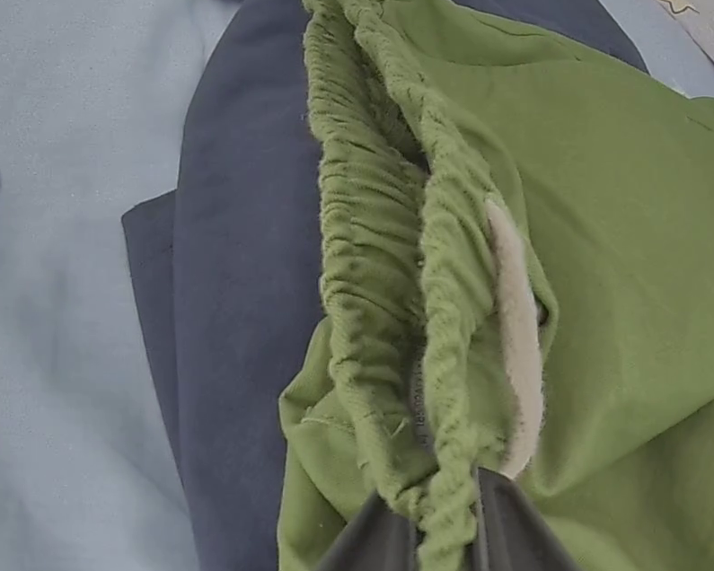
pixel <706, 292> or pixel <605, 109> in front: pixel <706, 292>
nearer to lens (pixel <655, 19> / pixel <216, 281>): pixel <216, 281>
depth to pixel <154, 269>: 15.8 cm
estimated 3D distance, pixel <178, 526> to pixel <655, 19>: 46.8 cm
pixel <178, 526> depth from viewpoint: 13.0 cm
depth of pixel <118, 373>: 14.5 cm
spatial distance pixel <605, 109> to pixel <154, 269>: 18.3 cm
